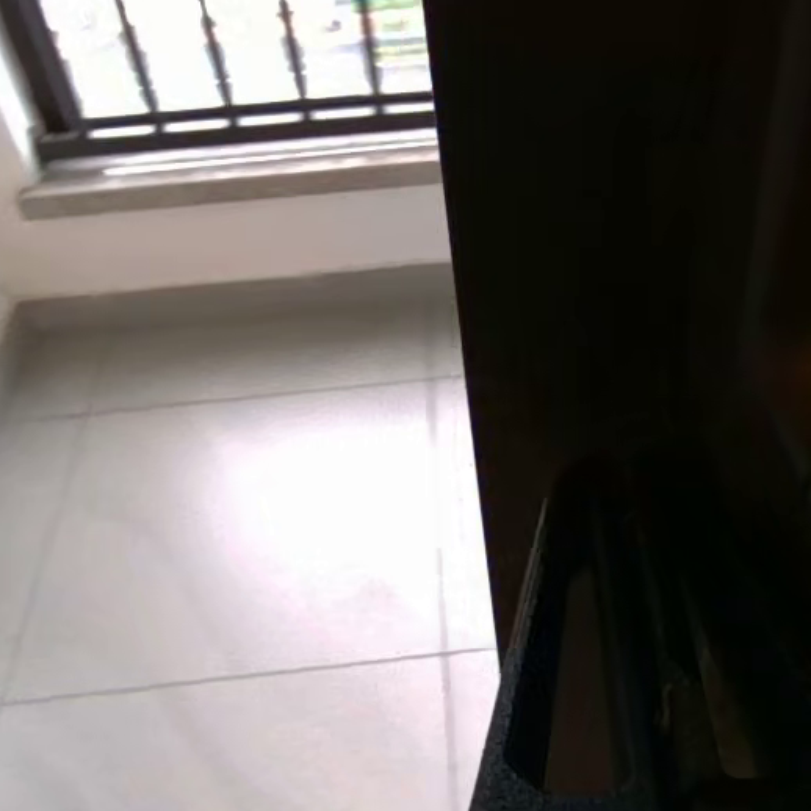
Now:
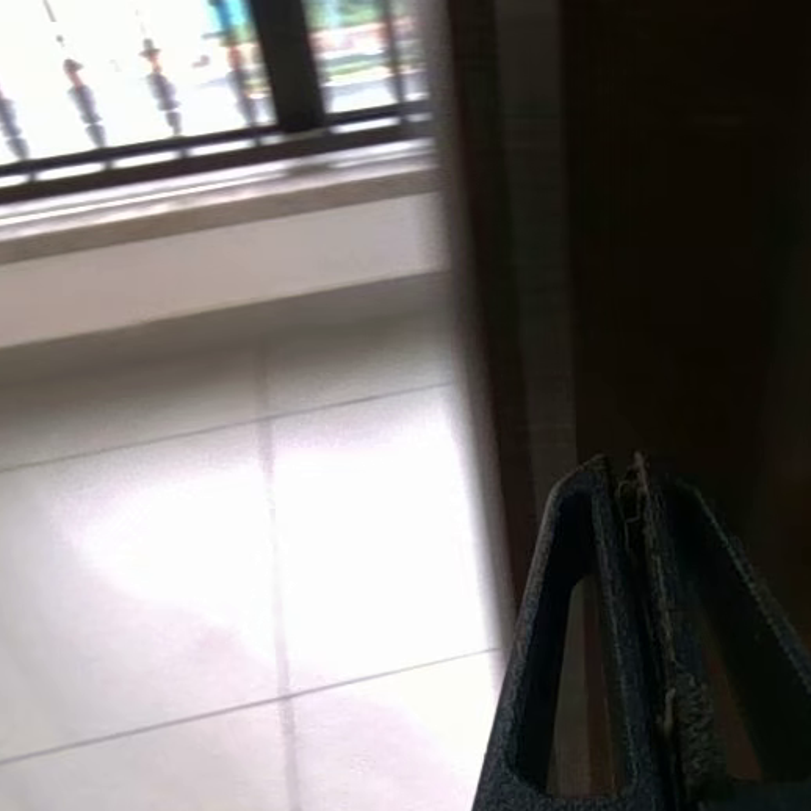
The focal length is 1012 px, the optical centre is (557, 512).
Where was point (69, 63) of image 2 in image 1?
[285, 11]
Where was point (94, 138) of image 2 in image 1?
[298, 88]
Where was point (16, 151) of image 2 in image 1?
[222, 95]
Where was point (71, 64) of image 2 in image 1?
[286, 12]
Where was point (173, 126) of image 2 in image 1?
[372, 82]
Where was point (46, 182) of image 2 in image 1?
[246, 128]
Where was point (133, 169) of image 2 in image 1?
[330, 122]
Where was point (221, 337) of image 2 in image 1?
[395, 294]
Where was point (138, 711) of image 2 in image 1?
[301, 651]
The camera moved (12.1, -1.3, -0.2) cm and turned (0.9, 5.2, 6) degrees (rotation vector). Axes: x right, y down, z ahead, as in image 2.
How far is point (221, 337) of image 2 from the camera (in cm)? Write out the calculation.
Same point in image 1: (395, 294)
Lens distortion: small
Without the rotation = (395, 294) rotated by (-0.9, -5.2, -6) degrees = (278, 330)
Parallax in x = 278 - 221 = 57 px
Pixels from centre = 278 - 557 = -279 px
Depth = (focal length * move right - pixels from centre * move ahead) / parallax = (1012 * 12.1 - (-279) * (-0.2)) / 57 = (12245.2 - 55.8) / 57 = 12189.4 / 57 = 213.8 cm
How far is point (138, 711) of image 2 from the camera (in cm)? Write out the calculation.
Same point in image 1: (301, 651)
Lens distortion: small
Without the rotation = (301, 651) rotated by (-0.9, -5.2, -6) degrees = (218, 703)
Parallax in x = 218 - 138 = 80 px
Pixels from centre = 218 - 557 = -339 px
Depth = (focal length * move right - pixels from centre * move ahead) / parallax = (1012 * 12.1 - (-339) * (-0.2)) / 80 = (12245.2 - 67.8) / 80 = 12177.4 / 80 = 152.2 cm
